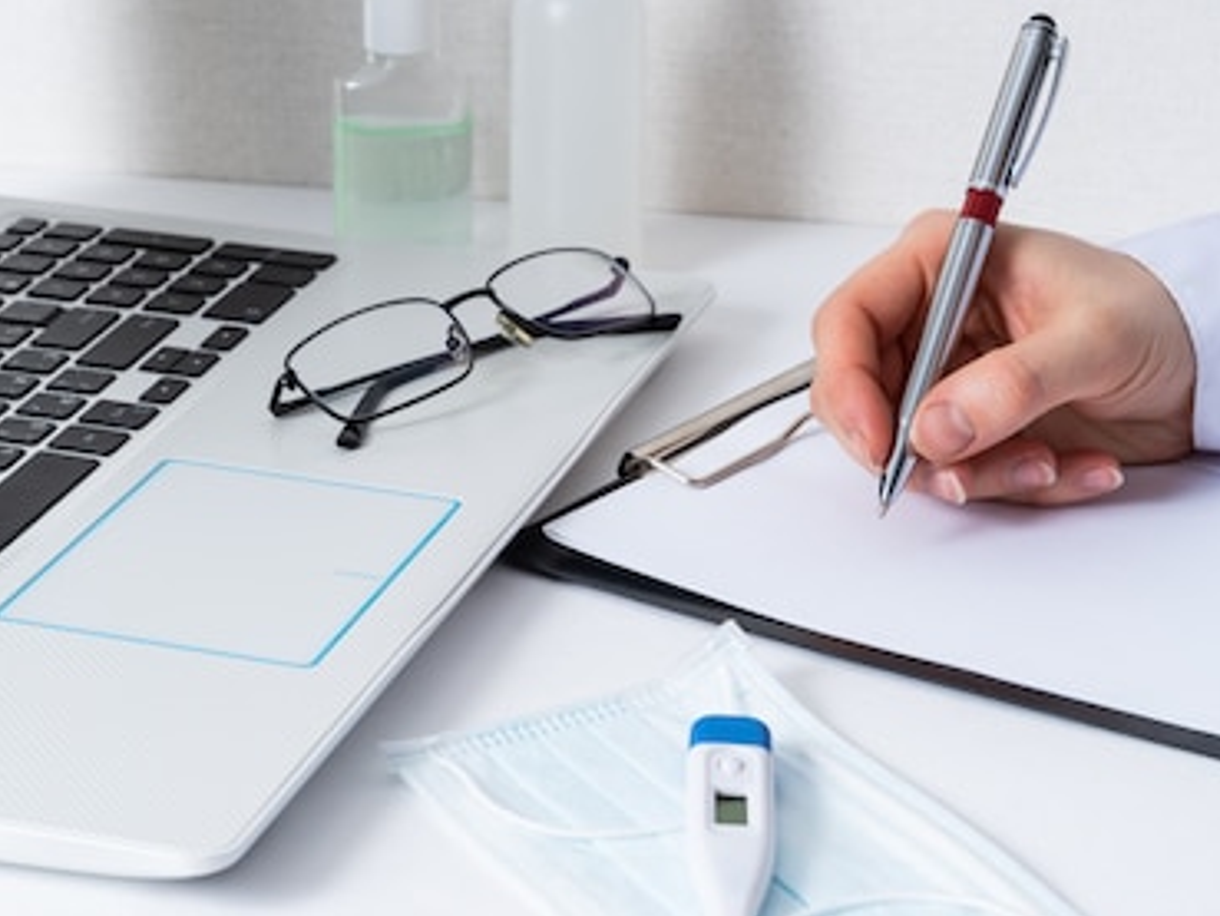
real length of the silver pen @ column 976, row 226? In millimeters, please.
136 mm

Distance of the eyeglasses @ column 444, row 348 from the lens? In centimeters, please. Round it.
109 cm

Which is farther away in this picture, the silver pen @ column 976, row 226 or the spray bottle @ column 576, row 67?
the spray bottle

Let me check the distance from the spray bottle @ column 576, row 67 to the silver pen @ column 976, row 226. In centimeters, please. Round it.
21 cm

